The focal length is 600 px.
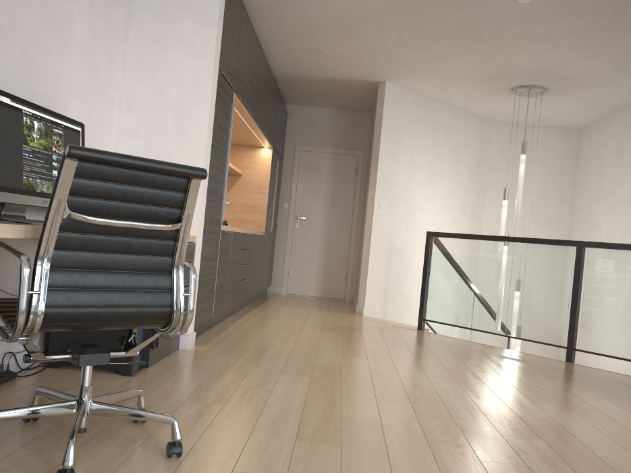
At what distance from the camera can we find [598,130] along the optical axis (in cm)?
771

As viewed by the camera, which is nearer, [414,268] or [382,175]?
[382,175]

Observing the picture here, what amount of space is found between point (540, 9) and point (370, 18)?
1340 millimetres

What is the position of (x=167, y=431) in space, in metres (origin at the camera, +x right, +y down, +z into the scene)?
(-0.57, 0.75, 2.30)

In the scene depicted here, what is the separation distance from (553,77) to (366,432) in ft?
16.1

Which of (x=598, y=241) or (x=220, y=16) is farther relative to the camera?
(x=598, y=241)

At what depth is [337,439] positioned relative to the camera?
2.40 metres

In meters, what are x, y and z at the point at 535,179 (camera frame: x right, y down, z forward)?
(3.07, -0.80, 8.36)

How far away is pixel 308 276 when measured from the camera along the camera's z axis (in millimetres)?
8489

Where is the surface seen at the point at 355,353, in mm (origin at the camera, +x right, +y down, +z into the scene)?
(292, 857, 4380)

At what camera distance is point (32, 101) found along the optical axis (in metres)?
2.90

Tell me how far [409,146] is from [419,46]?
1.75 m

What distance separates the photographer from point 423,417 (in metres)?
2.84

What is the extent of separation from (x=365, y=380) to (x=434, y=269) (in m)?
2.68

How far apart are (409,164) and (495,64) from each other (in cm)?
170

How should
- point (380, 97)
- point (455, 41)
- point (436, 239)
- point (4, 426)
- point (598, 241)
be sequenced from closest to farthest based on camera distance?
point (4, 426) → point (455, 41) → point (436, 239) → point (380, 97) → point (598, 241)

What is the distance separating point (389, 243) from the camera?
709cm

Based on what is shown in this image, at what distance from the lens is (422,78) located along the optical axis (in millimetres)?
6638

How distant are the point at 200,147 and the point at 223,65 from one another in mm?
690

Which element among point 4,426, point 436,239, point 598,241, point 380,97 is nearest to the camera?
point 4,426

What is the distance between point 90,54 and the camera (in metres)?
3.49

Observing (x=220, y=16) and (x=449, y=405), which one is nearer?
(x=449, y=405)

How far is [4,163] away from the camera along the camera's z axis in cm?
249
